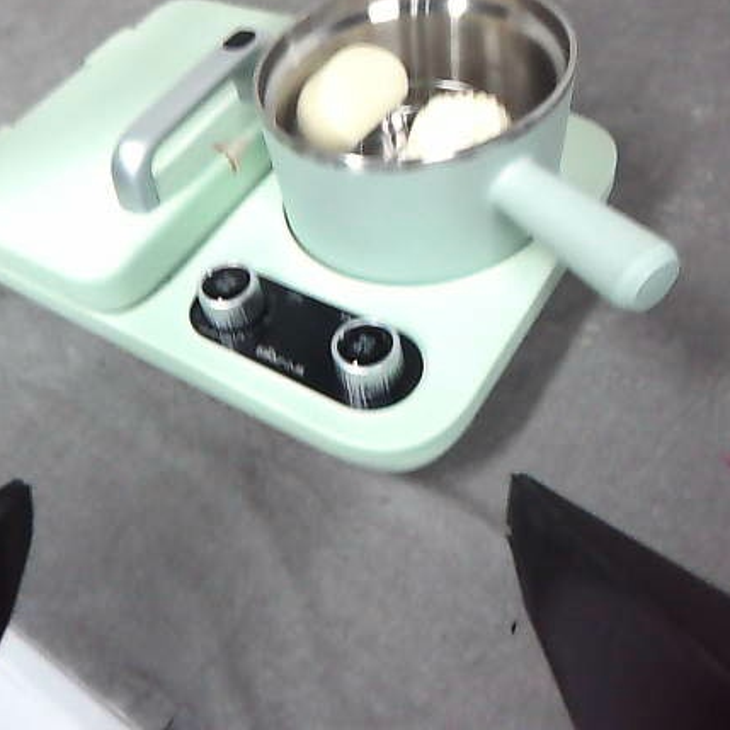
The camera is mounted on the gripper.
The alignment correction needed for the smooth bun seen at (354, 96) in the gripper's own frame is 4.5 cm to the right and 3.5 cm up.
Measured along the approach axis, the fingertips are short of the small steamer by 24.6 cm.
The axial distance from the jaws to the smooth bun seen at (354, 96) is 32.0 cm.
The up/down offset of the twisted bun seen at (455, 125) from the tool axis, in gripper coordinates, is 2.5 cm up.
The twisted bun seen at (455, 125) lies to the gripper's right.
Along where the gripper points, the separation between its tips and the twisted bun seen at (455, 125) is 27.6 cm.
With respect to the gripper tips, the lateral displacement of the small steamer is 6.9 cm to the right.
